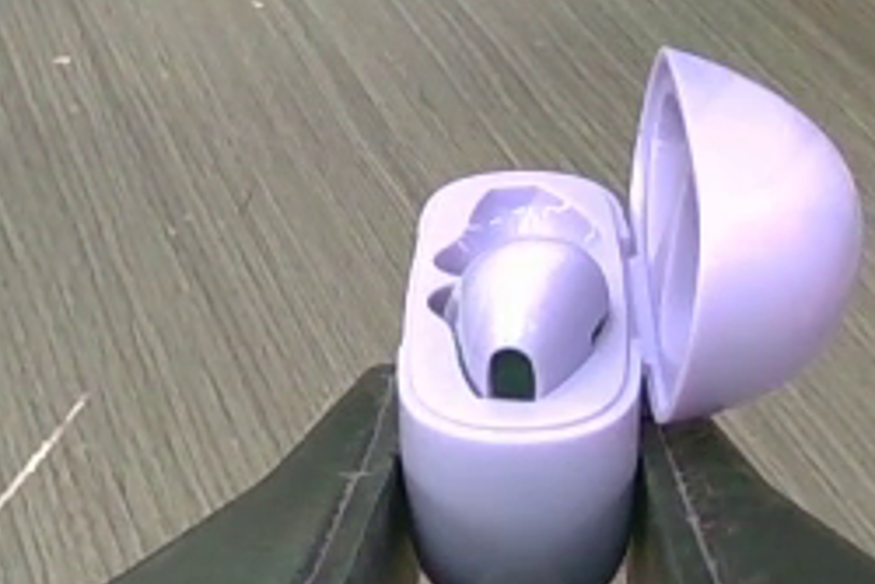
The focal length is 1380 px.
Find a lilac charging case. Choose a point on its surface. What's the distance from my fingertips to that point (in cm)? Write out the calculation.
Where the fingertips would meet: at (521, 400), depth ≈ 14.9 cm
Lilac charging case: at (572, 309), depth ≈ 11.3 cm
Forward = object depth − fingertip depth = 11.3 − 14.9 = -3.6 cm
Right of the fingertips ≈ 0.5 cm
Down from the fingertips ≈ -1.2 cm
Total distance = √(forward² + right² + down²) = √((-3.6)² + 0.5² + (-1.2)²) = 3.8 cm
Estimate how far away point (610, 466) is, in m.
0.11
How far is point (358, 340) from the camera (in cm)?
34.8
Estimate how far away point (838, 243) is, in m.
0.11
